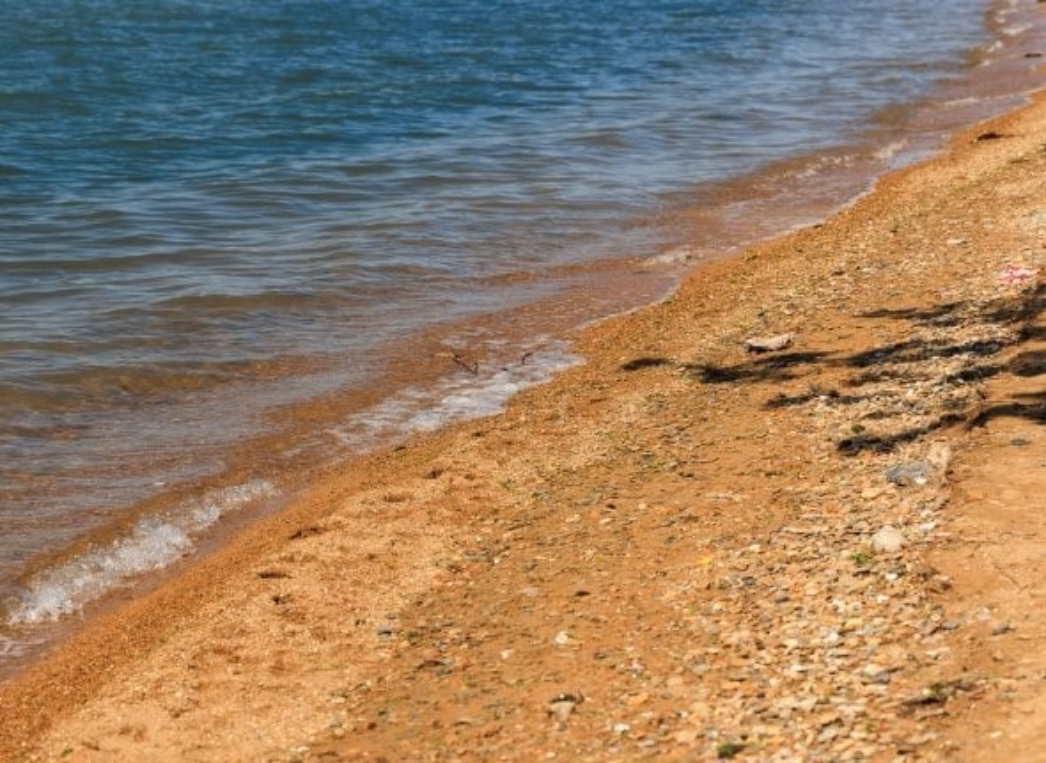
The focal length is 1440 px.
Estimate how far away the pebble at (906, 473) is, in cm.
730.9
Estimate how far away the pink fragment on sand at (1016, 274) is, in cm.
1069.1
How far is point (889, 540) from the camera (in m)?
6.570
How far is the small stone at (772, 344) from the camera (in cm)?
1032.8
